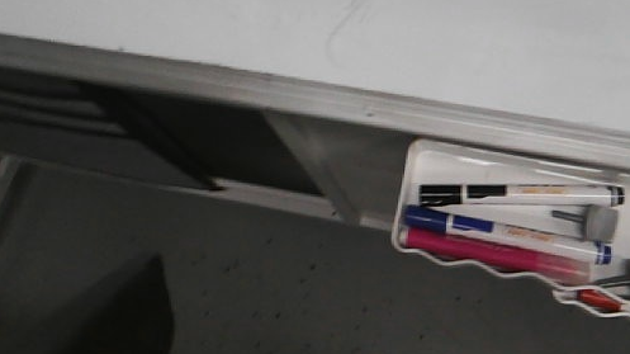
the marker at (422,218) horizontal side vs hand: right
the marker at (422,218) forward distance from tips along the gripper's axis: 29.4 cm
